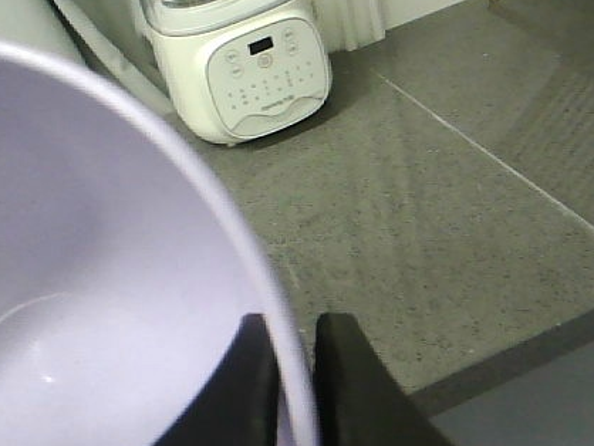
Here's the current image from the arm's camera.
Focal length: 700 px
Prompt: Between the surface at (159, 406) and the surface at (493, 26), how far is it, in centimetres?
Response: 97.3cm.

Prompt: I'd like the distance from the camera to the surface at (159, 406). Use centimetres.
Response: 15.6cm.

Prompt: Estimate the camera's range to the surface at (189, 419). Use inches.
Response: 3.3in.

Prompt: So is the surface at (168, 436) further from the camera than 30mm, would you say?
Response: Yes.

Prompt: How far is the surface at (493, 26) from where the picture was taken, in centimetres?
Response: 101.4cm.

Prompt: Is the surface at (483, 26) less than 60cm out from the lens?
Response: No.

